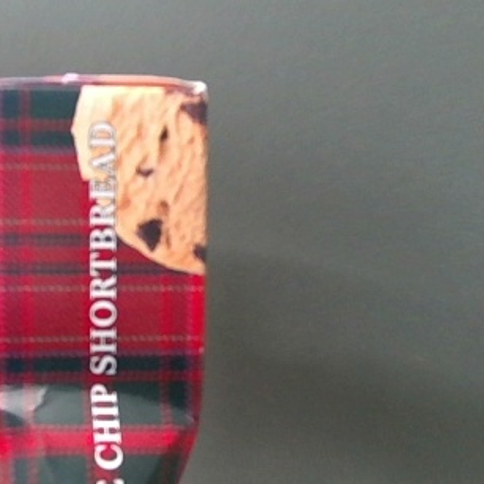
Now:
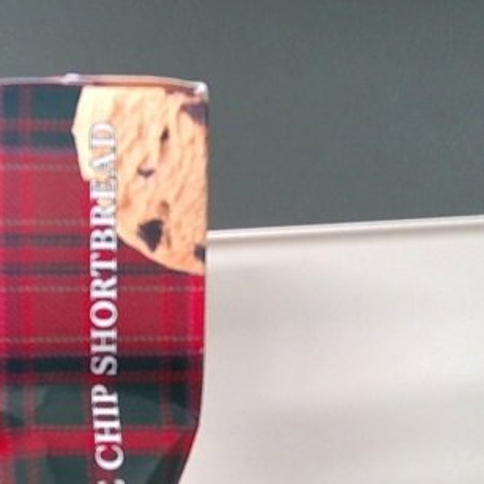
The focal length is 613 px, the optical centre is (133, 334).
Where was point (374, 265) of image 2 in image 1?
out of view
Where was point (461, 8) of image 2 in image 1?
out of view
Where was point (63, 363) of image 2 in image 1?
moved
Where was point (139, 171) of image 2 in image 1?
moved
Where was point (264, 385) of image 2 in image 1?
out of view
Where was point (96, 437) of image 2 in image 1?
moved
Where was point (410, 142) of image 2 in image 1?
out of view
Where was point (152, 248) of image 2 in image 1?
moved
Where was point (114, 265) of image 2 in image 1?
moved
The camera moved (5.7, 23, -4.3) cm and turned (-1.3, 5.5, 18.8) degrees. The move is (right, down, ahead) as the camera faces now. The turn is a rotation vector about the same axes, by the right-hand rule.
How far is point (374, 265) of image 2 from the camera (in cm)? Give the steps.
Match in image 1: out of view, so can't triangulate
Depth by eye ≈ 31.3 cm
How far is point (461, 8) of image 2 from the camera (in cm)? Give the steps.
Match in image 1: out of view, so can't triangulate
Depth by eye ≈ 29.9 cm
